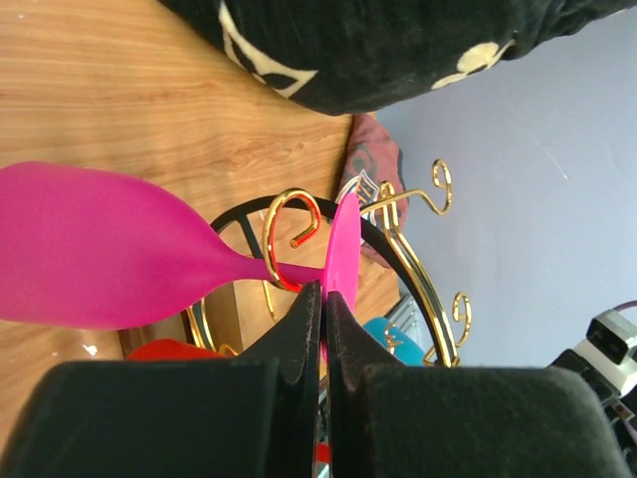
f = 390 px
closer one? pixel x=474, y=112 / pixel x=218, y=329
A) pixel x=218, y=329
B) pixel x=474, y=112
A) pixel x=218, y=329
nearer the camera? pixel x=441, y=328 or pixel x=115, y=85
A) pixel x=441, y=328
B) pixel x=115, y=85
A) pixel x=441, y=328
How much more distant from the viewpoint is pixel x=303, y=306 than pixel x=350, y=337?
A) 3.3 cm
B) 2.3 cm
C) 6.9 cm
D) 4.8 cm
B) 2.3 cm
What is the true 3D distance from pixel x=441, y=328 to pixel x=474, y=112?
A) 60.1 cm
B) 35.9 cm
A) 60.1 cm
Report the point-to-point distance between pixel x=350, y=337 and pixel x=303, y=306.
2.6 cm.
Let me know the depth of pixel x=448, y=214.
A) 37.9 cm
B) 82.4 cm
B) 82.4 cm
